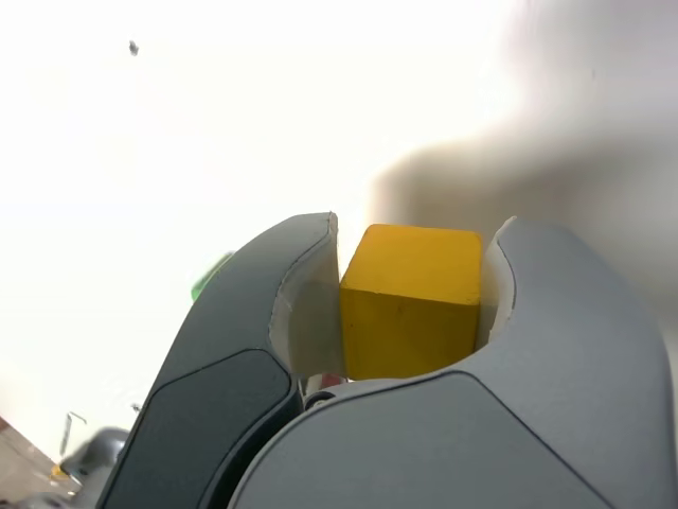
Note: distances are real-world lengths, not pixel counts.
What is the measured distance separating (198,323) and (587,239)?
165mm

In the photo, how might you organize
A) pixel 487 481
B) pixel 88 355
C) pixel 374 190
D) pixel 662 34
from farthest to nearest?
1. pixel 88 355
2. pixel 374 190
3. pixel 662 34
4. pixel 487 481

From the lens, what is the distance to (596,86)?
0.481ft

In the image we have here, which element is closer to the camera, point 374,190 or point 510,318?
point 510,318

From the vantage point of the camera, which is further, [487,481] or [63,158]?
[63,158]

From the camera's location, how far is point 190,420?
0.065 metres

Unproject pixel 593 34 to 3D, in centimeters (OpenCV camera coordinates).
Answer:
(8.8, -7.5, 13.9)

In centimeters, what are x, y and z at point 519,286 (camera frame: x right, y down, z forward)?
(3.4, 0.6, 7.7)

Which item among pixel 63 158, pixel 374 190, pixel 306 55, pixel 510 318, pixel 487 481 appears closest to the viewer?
pixel 487 481

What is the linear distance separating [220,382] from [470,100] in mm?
142

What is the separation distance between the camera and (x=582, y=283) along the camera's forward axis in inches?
3.01

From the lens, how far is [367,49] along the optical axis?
6.40 inches

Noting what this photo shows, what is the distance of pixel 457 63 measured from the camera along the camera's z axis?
156mm

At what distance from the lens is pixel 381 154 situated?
7.21 inches

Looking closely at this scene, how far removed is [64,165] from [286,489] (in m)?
0.259

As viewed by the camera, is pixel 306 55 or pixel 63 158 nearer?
pixel 306 55

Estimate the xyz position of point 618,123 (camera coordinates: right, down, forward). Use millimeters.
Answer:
(104, -48, 151)

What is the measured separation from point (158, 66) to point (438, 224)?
0.150 metres

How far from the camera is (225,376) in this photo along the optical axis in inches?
2.78

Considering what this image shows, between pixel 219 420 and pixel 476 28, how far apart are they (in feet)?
0.502

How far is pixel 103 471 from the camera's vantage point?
0.386 metres

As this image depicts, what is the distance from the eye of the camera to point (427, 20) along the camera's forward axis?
151 mm

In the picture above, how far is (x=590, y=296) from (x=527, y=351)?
20 millimetres
